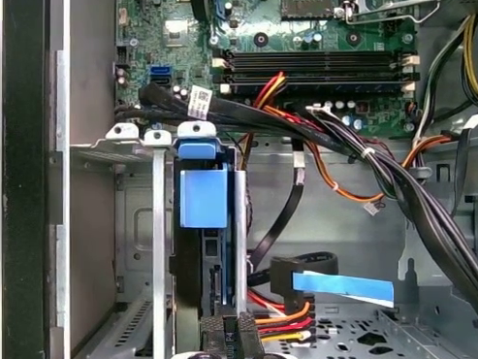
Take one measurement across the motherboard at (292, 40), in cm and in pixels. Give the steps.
True size ≈ 24.4 cm
Edge pixels: (116, 40), (415, 40)
Size in pixels = 415 - 116 = 299 px
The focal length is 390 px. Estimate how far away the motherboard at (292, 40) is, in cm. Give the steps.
Depth = focal length * true size / size in pixels = 390 * 24.4 / 299 = 31.8 cm
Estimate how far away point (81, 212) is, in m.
0.25
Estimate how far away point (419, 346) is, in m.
0.24
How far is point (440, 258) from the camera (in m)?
0.20
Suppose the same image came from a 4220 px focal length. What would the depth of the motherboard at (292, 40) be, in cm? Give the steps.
Depth = focal length * true size / size in pixels = 4220 * 24.4 / 299 = 344.4 cm
